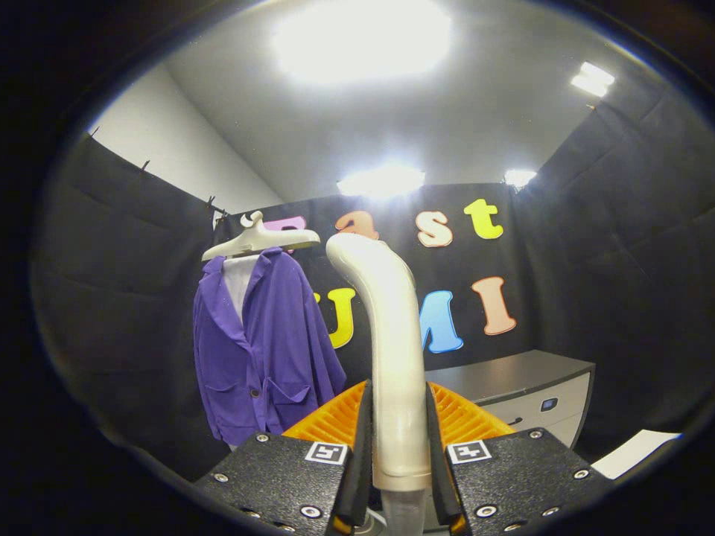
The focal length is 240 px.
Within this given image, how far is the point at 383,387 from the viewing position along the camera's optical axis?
11.3cm

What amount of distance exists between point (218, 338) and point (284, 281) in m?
0.236

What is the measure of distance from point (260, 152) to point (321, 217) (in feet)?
6.479

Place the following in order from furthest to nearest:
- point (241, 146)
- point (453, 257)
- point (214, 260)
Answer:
point (241, 146) → point (453, 257) → point (214, 260)

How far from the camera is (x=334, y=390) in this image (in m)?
0.497

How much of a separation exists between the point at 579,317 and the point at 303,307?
92.6 centimetres

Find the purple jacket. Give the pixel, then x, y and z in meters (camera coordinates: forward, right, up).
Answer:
[264,351], at (0.474, -0.209, -0.200)

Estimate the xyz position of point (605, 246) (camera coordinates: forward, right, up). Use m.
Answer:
(0.471, 0.781, 0.094)

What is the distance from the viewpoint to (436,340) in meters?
0.933

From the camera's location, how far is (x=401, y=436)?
0.089m

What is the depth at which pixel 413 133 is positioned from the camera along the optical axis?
2.297 m

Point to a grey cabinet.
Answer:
(531, 386)

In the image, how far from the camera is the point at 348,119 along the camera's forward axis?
2082 mm

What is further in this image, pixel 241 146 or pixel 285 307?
pixel 241 146

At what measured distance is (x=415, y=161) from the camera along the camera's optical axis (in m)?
2.831

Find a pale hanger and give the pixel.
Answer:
(259, 240)

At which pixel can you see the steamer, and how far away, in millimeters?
(389, 334), 134 millimeters

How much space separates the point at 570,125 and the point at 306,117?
3.042 m

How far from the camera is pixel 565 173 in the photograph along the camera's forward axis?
2.038ft

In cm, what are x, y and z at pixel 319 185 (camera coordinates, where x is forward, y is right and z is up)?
(338.1, -58.6, 137.5)

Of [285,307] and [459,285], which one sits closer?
[285,307]
